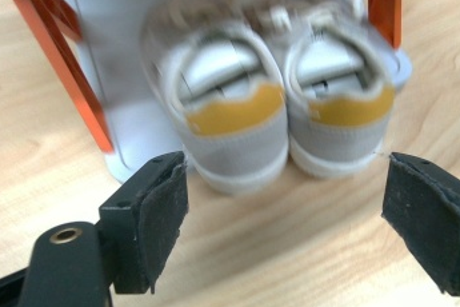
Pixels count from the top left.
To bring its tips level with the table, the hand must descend 7.9 centimeters.
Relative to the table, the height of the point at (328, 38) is 6.6 centimeters.
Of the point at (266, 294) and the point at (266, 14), the point at (266, 14) is higher.
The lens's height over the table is 18.4 centimeters.
